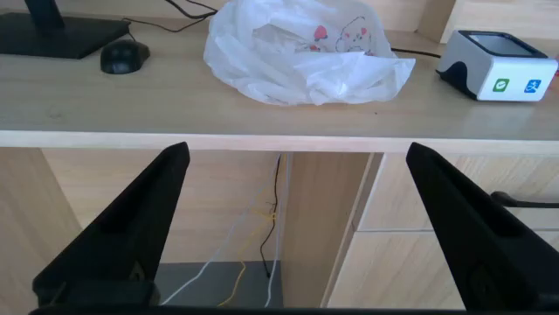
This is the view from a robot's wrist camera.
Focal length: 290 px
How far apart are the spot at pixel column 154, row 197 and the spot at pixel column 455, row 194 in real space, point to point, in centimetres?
~10.0 centimetres
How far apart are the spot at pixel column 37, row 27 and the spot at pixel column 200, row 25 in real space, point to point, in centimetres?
~25.6 centimetres
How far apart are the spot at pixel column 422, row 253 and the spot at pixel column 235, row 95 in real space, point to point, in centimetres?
~33.5 centimetres
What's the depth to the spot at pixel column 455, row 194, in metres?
0.096 metres, roughly.
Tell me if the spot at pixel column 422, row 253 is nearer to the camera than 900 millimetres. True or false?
true
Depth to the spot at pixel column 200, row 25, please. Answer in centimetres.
54.8 centimetres, roughly.
